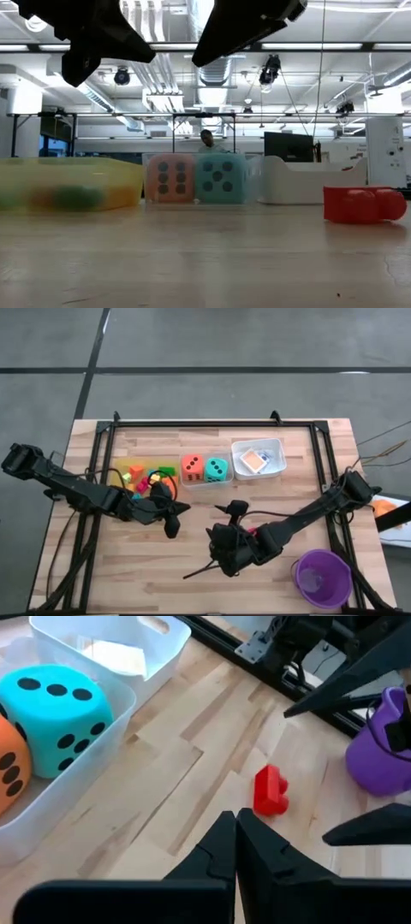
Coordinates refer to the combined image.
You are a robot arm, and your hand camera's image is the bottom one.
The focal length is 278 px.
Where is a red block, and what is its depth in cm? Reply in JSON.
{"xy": [270, 791], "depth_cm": 34.6}
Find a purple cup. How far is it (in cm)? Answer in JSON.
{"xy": [371, 767], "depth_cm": 44.6}
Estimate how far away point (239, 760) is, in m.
0.408
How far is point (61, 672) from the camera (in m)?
0.262
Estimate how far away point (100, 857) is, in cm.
25.6
